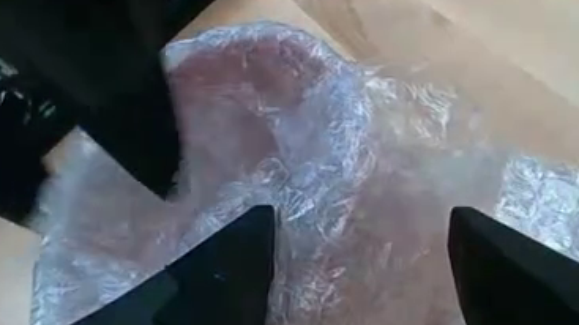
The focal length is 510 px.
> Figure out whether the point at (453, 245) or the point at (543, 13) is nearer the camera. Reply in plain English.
The point at (453, 245) is closest.
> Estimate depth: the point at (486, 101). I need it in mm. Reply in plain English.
Depth: 218 mm.
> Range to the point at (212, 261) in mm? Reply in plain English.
It's roughly 79 mm from the lens.
